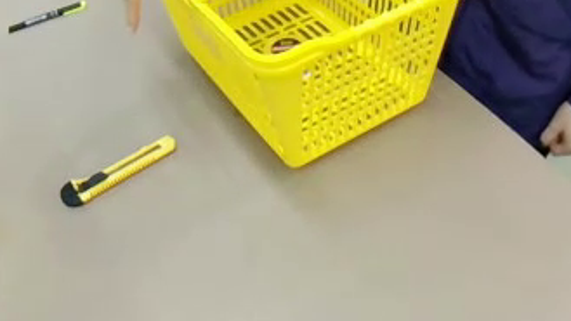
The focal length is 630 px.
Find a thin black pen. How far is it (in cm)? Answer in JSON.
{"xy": [47, 14], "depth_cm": 96.1}
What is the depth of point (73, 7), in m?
0.960
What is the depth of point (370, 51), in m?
0.565
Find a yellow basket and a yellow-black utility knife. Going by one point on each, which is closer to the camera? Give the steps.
Yellow basket: pixel (316, 11), depth ≈ 84.3 cm
Yellow-black utility knife: pixel (117, 172), depth ≈ 70.5 cm
Comparison: 70.5 < 84.3
Answer: yellow-black utility knife
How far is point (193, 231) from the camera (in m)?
0.651
